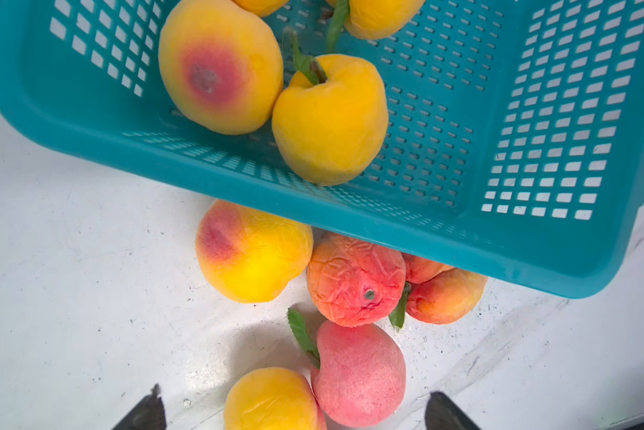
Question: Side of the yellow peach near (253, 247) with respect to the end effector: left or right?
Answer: Confirmed: left.

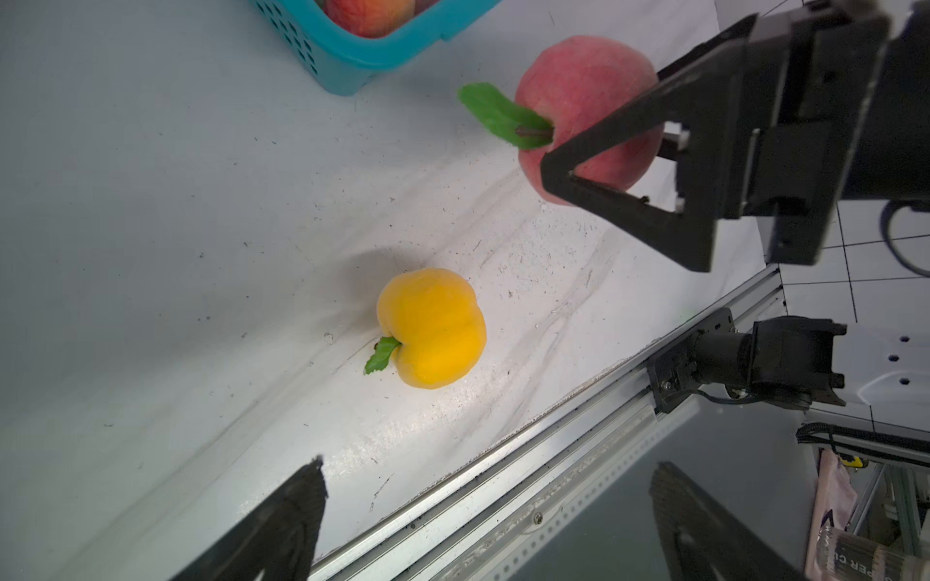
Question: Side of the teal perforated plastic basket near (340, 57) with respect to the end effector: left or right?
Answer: Confirmed: left.

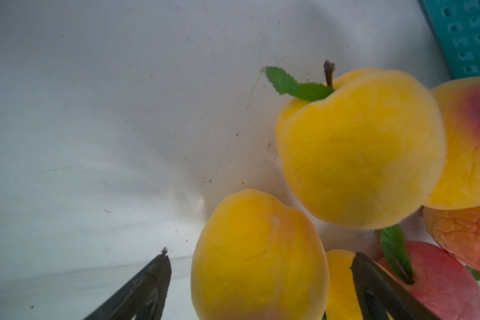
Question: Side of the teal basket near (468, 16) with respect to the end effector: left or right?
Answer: Confirmed: right.

